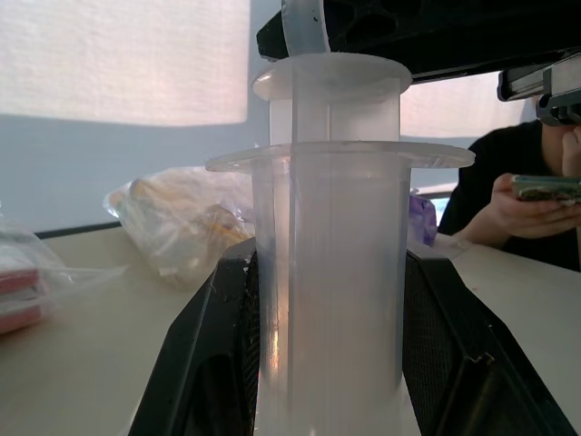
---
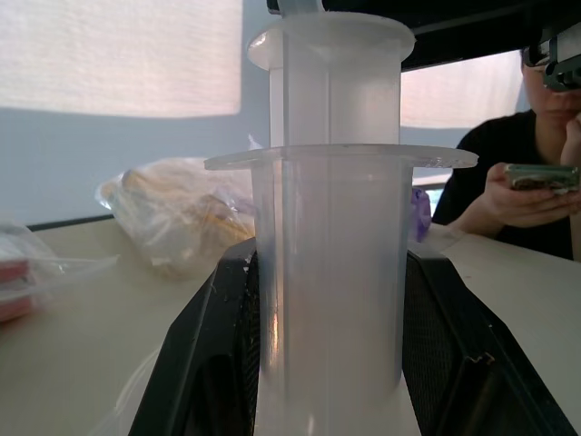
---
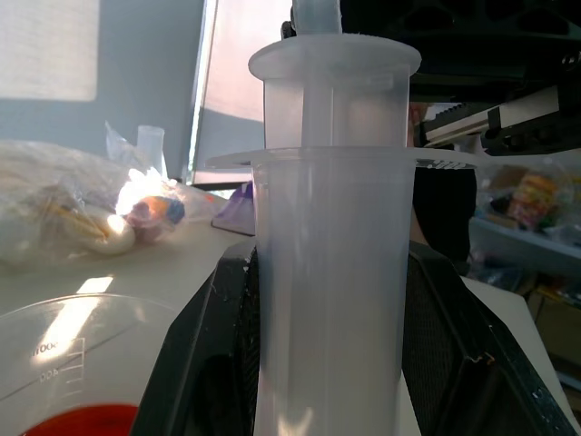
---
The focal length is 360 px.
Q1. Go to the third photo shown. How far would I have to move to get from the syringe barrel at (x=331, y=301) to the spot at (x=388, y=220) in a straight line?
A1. Roughly 0.8 inches.

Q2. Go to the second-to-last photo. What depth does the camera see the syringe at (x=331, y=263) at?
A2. Approximately 3.0 inches.

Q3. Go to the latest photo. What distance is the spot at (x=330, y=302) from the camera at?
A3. Estimated at 3.1 inches.

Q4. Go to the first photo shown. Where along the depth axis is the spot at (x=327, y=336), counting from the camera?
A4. About 3.1 inches.

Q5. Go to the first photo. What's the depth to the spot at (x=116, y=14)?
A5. About 24.4 inches from the camera.

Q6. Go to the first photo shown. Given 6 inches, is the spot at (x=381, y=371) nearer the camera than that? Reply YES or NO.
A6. YES

